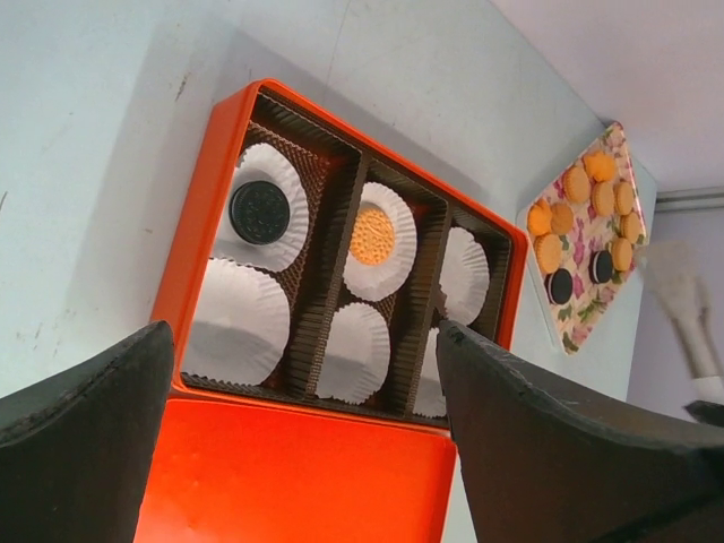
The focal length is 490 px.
From the viewpoint of someone looking back toward the camera, is the pleated white paper liner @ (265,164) left of the golden cookie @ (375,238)? Answer in JSON. Answer: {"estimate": "no"}
If you stood facing the lens, would the golden cookie be on your right compared to the pleated white paper liner? Answer in JSON. Answer: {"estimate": "no"}
